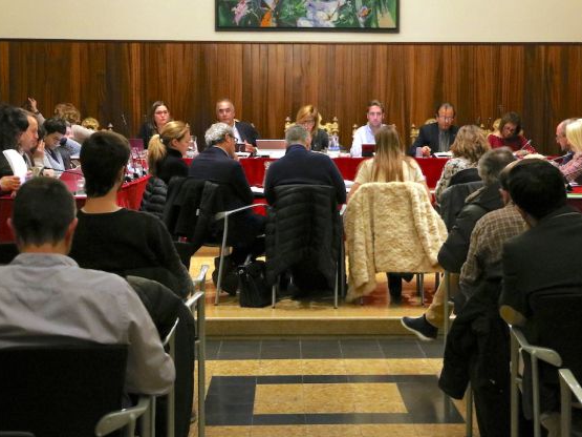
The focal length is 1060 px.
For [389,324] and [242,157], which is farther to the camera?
[242,157]

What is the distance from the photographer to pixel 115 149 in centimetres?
374

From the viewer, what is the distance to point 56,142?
873 centimetres

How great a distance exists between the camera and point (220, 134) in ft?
24.0

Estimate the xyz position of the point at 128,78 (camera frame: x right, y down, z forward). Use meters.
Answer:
(-1.99, -1.71, 13.02)

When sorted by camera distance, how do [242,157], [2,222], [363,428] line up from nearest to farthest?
[363,428] → [2,222] → [242,157]

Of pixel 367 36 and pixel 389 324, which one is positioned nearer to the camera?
pixel 389 324

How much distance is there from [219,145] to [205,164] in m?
0.25

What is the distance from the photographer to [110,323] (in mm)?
2668

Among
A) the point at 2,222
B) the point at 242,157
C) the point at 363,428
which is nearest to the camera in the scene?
the point at 363,428

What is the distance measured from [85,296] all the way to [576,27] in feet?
37.4

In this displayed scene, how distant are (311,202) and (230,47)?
662 centimetres

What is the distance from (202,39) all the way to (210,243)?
6327mm

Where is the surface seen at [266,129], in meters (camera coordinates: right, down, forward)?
(-0.30, -1.10, 13.18)

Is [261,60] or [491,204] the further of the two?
[261,60]

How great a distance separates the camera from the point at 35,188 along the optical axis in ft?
8.98

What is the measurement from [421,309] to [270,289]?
3.35ft

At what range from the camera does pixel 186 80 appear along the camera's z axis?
13071 millimetres

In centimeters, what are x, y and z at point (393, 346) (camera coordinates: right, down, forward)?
(63, 78, 649)

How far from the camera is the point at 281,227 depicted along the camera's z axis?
6.80 meters

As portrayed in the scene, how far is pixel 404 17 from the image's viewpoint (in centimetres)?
1301

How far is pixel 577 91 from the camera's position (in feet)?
42.8

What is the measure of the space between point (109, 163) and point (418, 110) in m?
9.70
